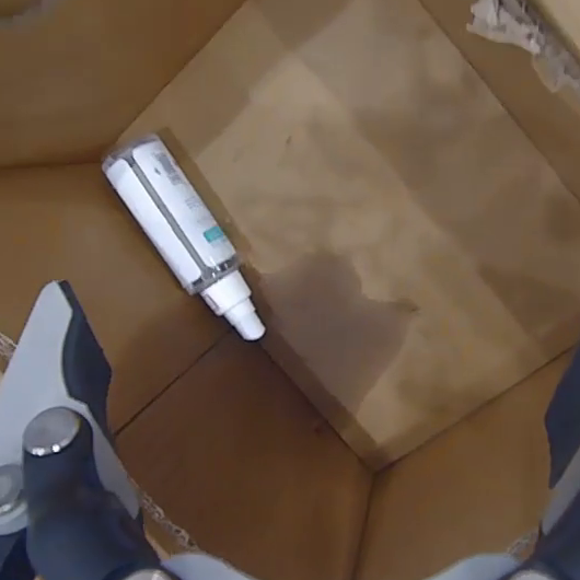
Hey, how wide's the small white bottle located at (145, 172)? 1.4 inches
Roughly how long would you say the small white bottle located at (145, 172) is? 5.5 inches
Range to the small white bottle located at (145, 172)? 12.1 inches
